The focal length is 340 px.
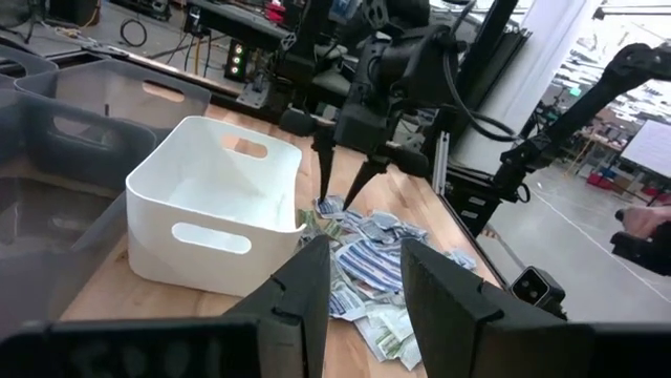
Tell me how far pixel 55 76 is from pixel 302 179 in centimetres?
33.6

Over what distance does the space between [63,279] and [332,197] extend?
34.9 cm

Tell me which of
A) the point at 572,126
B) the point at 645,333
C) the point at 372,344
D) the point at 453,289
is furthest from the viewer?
the point at 572,126

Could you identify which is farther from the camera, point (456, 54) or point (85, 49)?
point (85, 49)

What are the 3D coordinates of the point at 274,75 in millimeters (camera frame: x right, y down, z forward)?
(-133, -242, 701)

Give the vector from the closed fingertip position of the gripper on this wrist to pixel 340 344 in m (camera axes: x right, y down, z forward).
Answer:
(-0.009, 0.112, 0.182)

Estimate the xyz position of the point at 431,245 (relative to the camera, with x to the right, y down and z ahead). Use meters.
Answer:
(0.142, 0.080, 0.517)

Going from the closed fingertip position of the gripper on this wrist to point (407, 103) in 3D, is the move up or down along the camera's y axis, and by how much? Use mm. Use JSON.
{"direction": "up", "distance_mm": 115}

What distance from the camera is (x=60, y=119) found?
0.33 meters

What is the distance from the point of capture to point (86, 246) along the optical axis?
0.761ft

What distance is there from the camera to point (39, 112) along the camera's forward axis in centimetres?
32.5

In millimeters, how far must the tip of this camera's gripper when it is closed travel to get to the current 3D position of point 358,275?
262

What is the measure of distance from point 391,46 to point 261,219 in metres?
0.24

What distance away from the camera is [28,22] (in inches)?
110.11

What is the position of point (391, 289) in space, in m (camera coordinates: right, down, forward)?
(0.056, 0.102, 0.357)

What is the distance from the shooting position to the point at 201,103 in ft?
1.71

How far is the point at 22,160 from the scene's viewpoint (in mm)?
334

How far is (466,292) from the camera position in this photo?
70mm

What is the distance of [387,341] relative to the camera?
0.30 metres

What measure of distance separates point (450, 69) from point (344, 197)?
274 mm

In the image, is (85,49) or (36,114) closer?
(36,114)

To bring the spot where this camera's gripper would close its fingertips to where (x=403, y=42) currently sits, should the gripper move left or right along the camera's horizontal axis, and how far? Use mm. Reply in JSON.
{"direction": "right", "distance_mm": 59}

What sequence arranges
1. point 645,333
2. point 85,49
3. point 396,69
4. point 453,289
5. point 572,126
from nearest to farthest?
1. point 645,333
2. point 453,289
3. point 396,69
4. point 85,49
5. point 572,126

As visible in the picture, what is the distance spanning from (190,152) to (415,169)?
10.65 inches

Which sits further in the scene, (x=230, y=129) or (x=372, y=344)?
(x=230, y=129)

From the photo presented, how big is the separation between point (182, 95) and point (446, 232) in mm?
478

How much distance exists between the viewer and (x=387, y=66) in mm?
368
